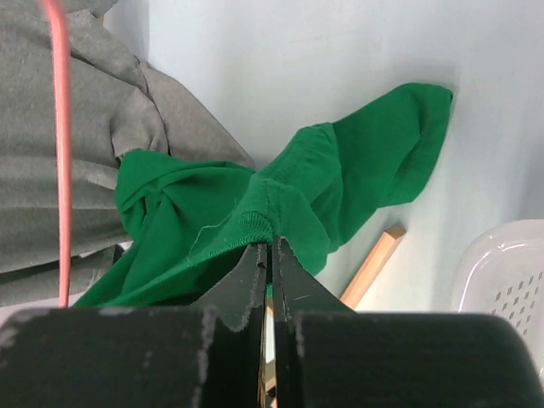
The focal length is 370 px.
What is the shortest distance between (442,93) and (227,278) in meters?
0.237

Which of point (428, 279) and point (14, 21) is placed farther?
point (14, 21)

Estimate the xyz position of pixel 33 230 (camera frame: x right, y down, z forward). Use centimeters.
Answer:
(-31.9, 3.5, 49.2)

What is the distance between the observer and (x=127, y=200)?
1.580 feet

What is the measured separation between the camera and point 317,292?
8.9cm

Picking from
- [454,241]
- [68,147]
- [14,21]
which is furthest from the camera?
[68,147]

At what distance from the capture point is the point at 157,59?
52.4cm

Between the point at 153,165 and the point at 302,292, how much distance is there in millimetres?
403

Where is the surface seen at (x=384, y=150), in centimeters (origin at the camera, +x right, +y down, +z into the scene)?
(8.2, -3.9, 26.8)

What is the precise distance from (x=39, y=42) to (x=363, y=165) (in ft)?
1.400

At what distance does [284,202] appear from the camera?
168 mm

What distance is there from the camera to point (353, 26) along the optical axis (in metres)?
0.318

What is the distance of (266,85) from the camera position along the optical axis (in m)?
0.394

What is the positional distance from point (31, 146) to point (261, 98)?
0.297 m

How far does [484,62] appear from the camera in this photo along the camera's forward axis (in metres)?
0.255

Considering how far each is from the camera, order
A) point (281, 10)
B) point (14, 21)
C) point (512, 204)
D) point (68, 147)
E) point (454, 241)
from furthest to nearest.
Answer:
point (68, 147) → point (14, 21) → point (281, 10) → point (454, 241) → point (512, 204)

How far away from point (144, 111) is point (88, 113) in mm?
74

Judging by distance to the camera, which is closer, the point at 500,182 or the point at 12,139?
the point at 500,182

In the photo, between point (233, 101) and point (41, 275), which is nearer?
point (233, 101)

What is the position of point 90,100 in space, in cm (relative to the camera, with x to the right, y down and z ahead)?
(-24.7, -14.0, 49.9)

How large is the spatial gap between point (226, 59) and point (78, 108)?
21.9 cm

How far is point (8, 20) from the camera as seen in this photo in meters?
0.418

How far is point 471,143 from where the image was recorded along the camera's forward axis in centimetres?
26.9
